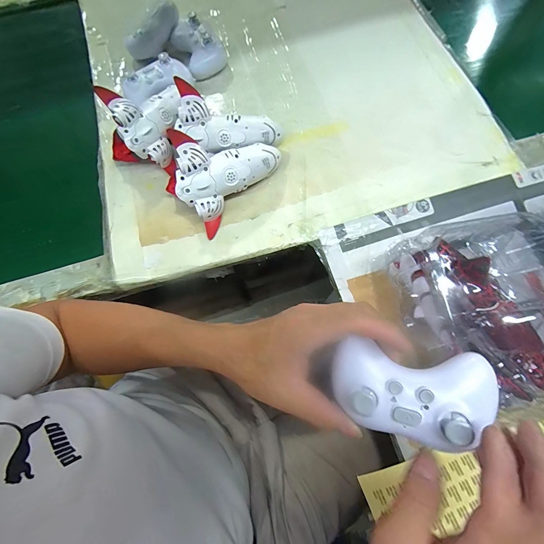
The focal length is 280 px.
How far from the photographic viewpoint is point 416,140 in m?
0.44

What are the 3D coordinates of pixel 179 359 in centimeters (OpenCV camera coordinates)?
(-9.2, 8.7, 27.9)

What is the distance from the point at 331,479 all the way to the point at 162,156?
562mm

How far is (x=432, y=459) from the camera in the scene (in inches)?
8.04

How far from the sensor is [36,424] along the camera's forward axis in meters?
0.19

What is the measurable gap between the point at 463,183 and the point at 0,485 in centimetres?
55.2

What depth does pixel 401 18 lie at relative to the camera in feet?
1.73

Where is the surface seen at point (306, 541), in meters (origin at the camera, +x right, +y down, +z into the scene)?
(0.052, 0.402, 0.420)

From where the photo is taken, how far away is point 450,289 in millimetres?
306

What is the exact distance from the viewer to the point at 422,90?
47.2cm

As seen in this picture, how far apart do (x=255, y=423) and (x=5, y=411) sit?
1.174 ft

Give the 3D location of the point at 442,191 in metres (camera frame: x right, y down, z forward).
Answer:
(0.245, -0.116, 0.405)

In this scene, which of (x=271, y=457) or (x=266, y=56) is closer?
(x=271, y=457)

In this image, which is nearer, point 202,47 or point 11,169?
point 202,47

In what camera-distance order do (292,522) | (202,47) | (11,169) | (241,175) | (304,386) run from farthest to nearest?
(11,169) → (202,47) → (292,522) → (241,175) → (304,386)

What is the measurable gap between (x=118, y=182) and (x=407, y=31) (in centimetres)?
57.6

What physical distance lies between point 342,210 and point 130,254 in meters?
0.30

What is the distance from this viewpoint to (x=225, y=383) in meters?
0.48

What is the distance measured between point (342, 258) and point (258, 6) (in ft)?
1.67

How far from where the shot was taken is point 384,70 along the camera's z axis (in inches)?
19.38

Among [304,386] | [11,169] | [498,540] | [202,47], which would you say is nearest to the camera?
[498,540]

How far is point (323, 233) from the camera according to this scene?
393mm

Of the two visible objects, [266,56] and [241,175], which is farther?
[266,56]
